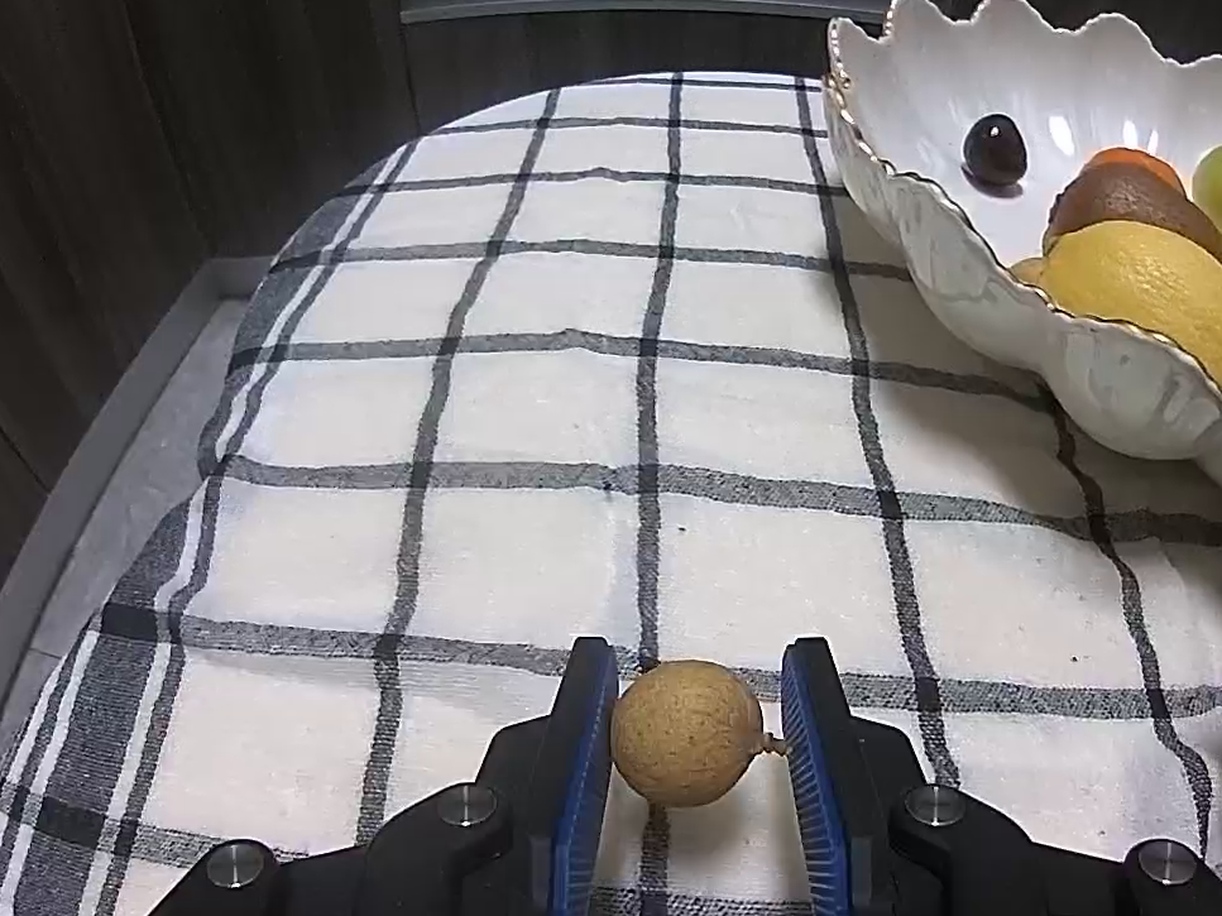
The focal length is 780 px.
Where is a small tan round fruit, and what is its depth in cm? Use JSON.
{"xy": [686, 732], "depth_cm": 10.7}
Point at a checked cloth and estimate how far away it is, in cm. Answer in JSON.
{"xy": [520, 413], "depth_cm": 21.0}
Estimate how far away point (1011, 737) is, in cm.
15.3
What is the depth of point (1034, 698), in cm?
16.0
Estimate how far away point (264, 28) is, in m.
0.695
